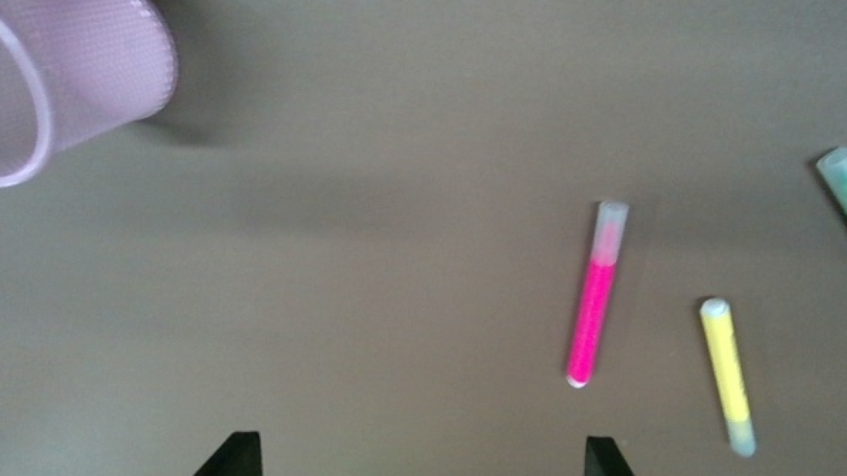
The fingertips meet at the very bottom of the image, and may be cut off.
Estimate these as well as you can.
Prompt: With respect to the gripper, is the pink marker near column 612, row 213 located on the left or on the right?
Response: right

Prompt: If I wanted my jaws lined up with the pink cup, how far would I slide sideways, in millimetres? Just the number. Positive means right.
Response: -154

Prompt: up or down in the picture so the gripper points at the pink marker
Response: up

